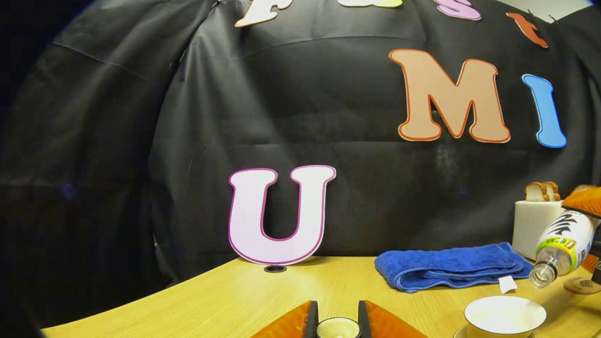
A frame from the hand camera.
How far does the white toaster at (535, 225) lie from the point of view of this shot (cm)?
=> 32.2
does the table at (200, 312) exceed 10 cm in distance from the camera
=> yep
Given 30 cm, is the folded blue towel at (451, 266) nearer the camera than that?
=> nope
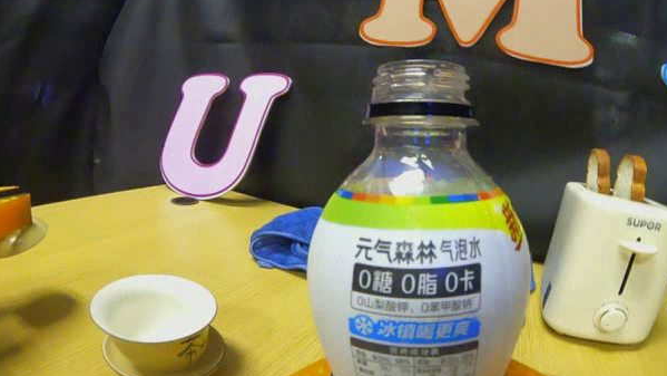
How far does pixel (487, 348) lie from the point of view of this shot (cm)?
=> 6.8
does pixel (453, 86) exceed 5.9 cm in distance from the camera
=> yep
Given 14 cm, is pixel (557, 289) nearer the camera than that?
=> nope
